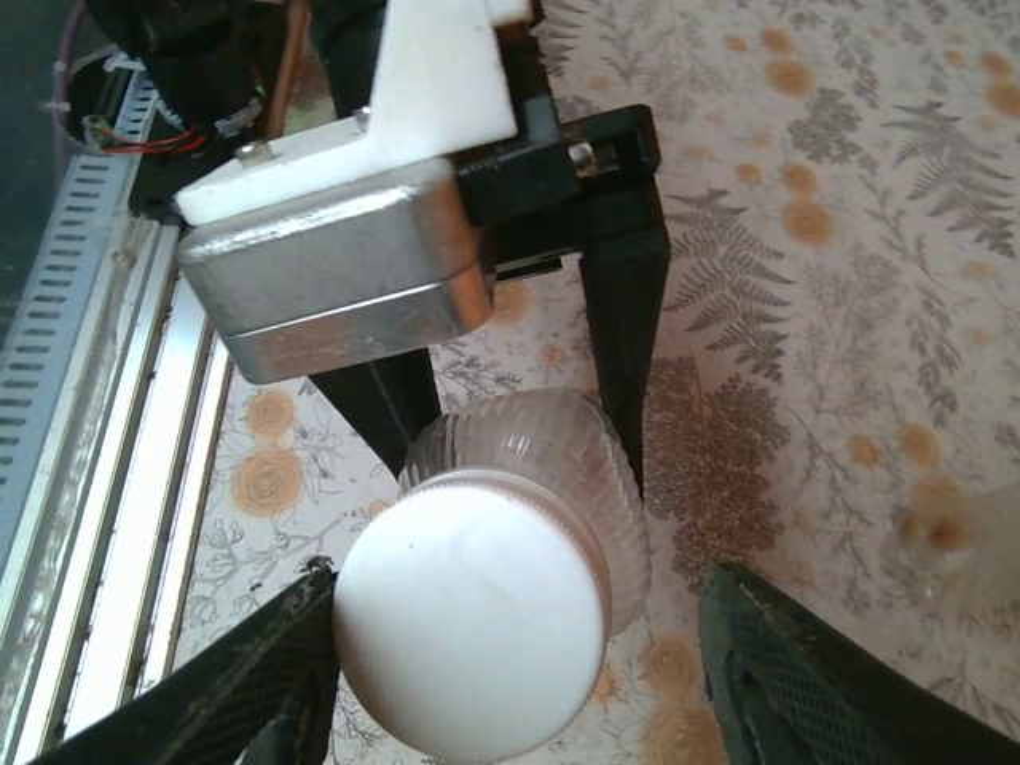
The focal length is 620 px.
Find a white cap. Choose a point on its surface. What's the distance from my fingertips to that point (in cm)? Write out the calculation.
Where the fingertips would meet: pixel (525, 596), depth: about 9.6 cm
White cap: pixel (472, 604), depth: about 8.5 cm
Ahead = object depth - fingertip depth = 8.5 - 9.6 = -1.1 cm
Right of the fingertips: about -0.7 cm
Down from the fingertips: about -0.3 cm
Distance = sqrt(ahead^2 + right^2 + down^2) = sqrt((-1.1)^2 + (-0.7)^2 + (-0.3)^2) = 1.3 cm
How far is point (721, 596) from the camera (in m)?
0.086
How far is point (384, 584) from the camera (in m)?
0.086
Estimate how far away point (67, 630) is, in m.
0.308
